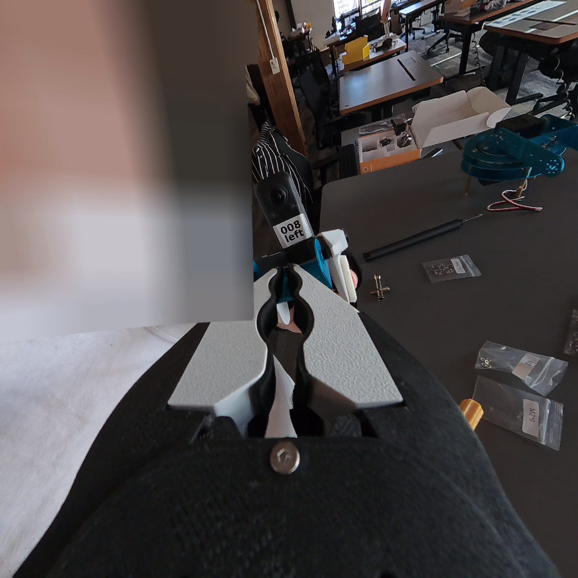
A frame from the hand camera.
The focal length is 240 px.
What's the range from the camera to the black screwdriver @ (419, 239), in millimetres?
387 millimetres
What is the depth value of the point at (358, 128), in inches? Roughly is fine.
70 inches
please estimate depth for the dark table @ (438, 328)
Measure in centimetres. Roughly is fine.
30 centimetres
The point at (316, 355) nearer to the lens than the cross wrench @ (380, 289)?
yep
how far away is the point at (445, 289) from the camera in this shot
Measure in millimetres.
329 millimetres
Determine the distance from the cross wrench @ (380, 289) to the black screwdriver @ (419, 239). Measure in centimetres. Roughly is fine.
12 centimetres
